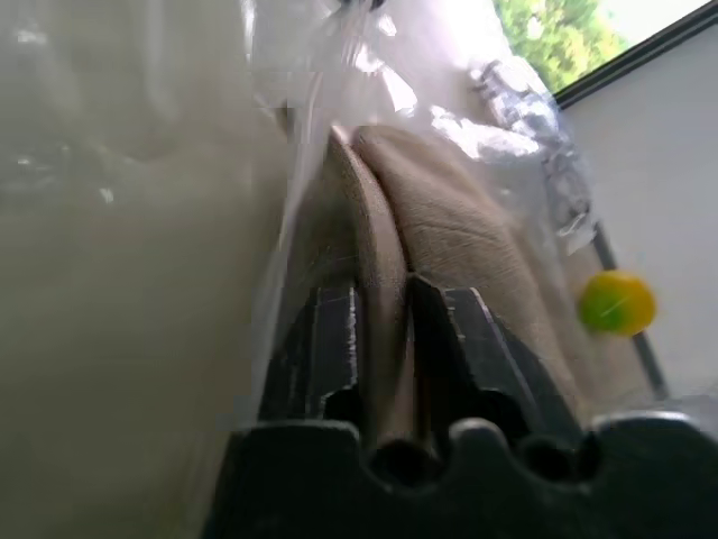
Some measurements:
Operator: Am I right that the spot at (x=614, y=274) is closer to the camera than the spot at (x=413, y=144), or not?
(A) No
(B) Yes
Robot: A
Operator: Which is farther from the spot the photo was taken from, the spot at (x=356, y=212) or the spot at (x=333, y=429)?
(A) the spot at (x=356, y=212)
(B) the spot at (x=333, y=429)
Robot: A
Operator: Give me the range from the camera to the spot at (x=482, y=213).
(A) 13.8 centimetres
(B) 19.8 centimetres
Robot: A
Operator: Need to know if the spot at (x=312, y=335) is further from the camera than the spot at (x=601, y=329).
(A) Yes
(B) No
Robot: B
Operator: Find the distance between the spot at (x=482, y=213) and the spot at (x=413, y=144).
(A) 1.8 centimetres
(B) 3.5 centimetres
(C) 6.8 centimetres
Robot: B
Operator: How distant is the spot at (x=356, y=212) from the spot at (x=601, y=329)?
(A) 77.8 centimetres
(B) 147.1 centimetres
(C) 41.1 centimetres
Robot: C
